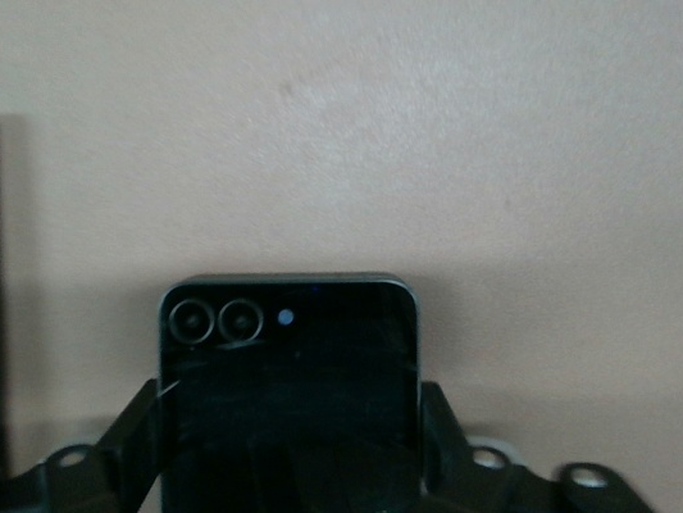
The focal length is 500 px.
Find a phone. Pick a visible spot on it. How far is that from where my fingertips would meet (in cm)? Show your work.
Where the fingertips would meet: at (293, 398), depth ≈ 16.4 cm
Phone: at (292, 371), depth ≈ 13.3 cm
Ahead = object depth − fingertip depth = 13.3 − 16.4 = -3.1 cm
Right of the fingertips ≈ 0.2 cm
Down from the fingertips ≈ -1.9 cm
Straight-line distance = √(ahead² + right² + down²) = √((-3.1)² + 0.2² + (-1.9)²) = 3.6 cm
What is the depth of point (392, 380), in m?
0.133
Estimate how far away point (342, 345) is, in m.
0.133
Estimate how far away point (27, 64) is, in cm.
14.7
